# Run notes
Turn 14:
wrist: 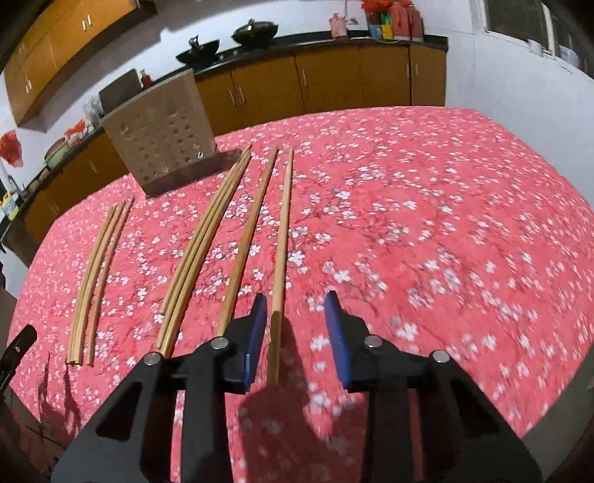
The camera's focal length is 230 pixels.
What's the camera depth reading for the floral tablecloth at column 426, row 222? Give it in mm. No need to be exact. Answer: 170
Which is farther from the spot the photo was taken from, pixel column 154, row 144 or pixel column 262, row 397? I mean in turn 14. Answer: pixel column 154, row 144
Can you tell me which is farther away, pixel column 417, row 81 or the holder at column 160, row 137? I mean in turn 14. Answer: pixel column 417, row 81
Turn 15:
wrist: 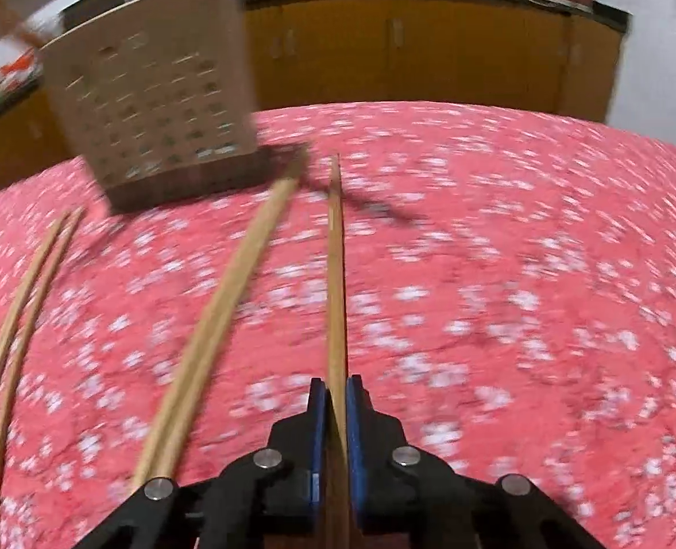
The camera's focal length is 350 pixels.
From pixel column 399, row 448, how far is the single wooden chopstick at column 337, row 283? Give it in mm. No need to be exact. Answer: 94
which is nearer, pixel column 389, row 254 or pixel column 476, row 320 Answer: pixel column 476, row 320
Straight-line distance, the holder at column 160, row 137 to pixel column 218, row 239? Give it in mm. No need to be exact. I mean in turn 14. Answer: 167
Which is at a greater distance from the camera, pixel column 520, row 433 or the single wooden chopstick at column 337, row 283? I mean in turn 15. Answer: single wooden chopstick at column 337, row 283
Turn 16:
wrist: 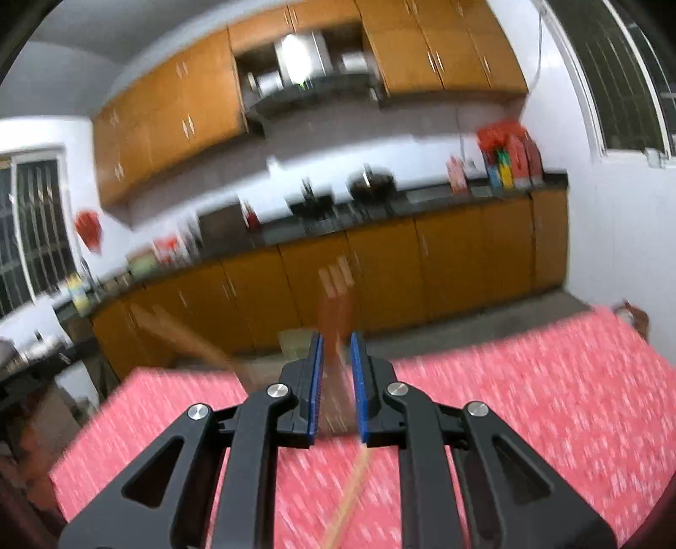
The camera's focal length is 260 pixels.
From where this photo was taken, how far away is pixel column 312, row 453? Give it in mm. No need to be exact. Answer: 302
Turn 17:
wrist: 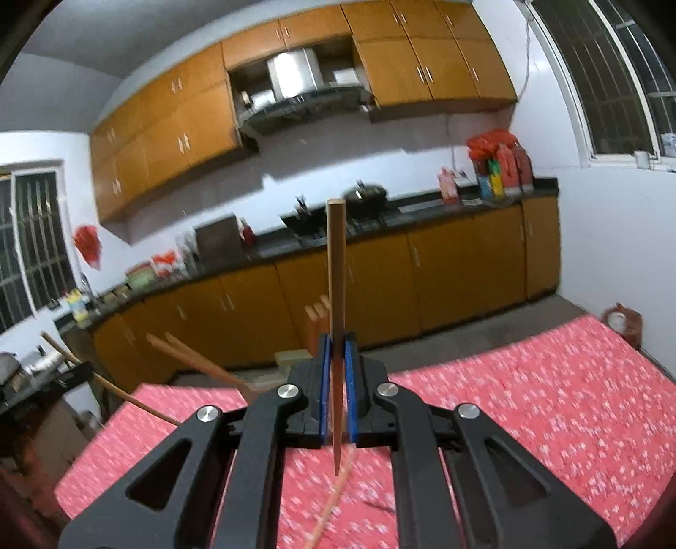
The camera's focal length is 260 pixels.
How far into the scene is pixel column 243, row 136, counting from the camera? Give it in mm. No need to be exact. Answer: 1494
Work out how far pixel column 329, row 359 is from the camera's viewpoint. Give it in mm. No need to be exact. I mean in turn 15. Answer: 135
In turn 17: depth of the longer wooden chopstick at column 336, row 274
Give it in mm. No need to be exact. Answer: 101
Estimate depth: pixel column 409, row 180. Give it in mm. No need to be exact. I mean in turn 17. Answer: 1820
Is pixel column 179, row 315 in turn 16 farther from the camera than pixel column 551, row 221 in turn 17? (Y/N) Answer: Y
